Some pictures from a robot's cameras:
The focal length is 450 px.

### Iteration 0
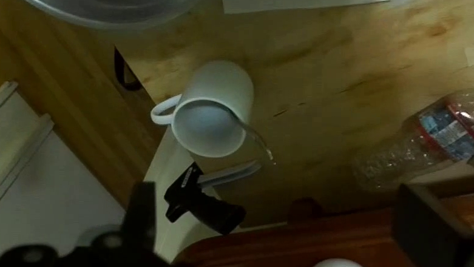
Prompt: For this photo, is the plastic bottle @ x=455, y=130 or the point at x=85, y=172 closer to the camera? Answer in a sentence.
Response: Of the plastic bottle @ x=455, y=130 and the point at x=85, y=172, the camera is closer to the plastic bottle @ x=455, y=130.


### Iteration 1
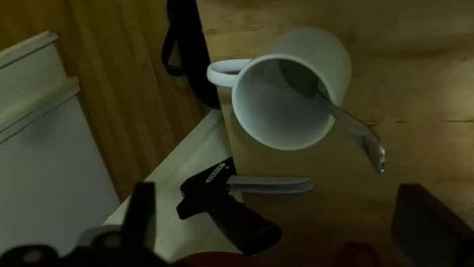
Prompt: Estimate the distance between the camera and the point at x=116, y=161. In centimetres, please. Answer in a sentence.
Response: The depth at the point at x=116, y=161 is 193.3 cm.

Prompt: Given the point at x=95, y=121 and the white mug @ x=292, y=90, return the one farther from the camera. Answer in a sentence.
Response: Of the point at x=95, y=121 and the white mug @ x=292, y=90, the one sitting further away is the point at x=95, y=121.

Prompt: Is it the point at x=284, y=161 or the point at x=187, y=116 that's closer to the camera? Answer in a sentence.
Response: Comparing the point at x=284, y=161 and the point at x=187, y=116, the smaller distance from the camera belongs to the point at x=284, y=161.

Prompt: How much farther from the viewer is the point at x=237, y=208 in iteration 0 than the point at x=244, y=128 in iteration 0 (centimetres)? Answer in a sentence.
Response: The range offset of the point at x=237, y=208 in iteration 0 beyond the point at x=244, y=128 in iteration 0 is 9.8 cm.


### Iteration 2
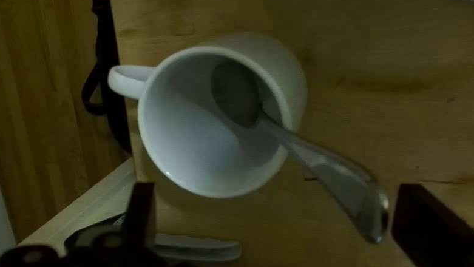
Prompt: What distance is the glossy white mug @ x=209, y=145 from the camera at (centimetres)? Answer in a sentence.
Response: Relative to the camera, the glossy white mug @ x=209, y=145 sits at a depth of 27.3 cm.

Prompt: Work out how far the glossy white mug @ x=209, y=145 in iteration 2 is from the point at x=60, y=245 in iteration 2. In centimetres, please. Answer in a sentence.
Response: The distance of the glossy white mug @ x=209, y=145 in iteration 2 from the point at x=60, y=245 in iteration 2 is about 50.5 cm.

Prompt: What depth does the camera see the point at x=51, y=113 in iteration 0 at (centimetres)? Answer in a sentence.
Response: The point at x=51, y=113 in iteration 0 sits 185.6 cm from the camera.

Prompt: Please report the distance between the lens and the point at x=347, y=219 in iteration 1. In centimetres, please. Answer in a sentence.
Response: The camera sees the point at x=347, y=219 in iteration 1 at a depth of 50.3 cm.

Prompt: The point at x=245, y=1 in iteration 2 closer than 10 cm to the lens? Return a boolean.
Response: False

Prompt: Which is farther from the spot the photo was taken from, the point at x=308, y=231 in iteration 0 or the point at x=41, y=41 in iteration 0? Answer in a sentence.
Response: Of the pair the point at x=308, y=231 in iteration 0 and the point at x=41, y=41 in iteration 0, the one farther out is the point at x=41, y=41 in iteration 0.

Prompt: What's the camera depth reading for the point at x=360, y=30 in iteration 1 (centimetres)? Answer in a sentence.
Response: In camera coordinates, the point at x=360, y=30 in iteration 1 has a depth of 40.1 cm.

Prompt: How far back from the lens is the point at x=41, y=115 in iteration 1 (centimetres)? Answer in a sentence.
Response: The point at x=41, y=115 in iteration 1 appears at a camera distance of 162.6 cm.

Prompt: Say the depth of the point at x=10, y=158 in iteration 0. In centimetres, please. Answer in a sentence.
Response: The point at x=10, y=158 in iteration 0 lies at roughly 164.2 cm from the camera.

